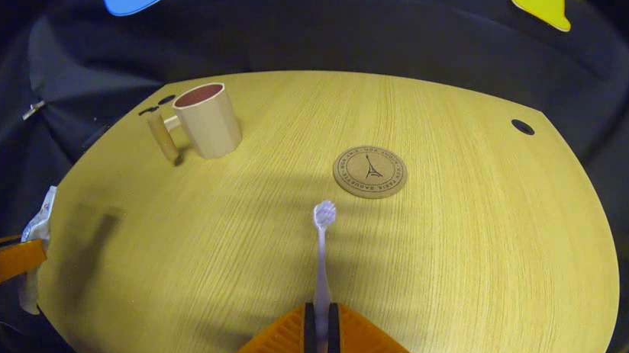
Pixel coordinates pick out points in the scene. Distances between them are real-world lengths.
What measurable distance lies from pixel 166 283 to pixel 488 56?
706 millimetres

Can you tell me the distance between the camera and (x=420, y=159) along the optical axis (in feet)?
1.052

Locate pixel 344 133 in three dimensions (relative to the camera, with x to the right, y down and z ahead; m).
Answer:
(0.046, -0.076, 0.370)

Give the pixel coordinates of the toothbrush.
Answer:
(322, 255)

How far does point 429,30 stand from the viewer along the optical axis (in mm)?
368

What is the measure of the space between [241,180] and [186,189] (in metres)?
0.083

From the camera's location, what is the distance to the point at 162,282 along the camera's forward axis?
0.212 m

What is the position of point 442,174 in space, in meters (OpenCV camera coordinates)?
(0.172, -0.007, 0.299)

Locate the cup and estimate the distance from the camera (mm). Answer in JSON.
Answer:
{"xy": [208, 120], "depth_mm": 300}

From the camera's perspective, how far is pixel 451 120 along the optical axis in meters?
0.391

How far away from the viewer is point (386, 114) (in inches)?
15.88

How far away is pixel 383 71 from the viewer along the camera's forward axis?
506 millimetres

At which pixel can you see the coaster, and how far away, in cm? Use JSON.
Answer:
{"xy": [369, 171], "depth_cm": 30.6}

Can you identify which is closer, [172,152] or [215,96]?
[215,96]

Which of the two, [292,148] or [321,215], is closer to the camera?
[321,215]

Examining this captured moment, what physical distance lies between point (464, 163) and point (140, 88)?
89.5 cm

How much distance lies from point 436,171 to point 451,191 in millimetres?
39

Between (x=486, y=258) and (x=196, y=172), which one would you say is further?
(x=196, y=172)

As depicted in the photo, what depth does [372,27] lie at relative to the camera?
1.313ft

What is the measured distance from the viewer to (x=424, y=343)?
15.6cm
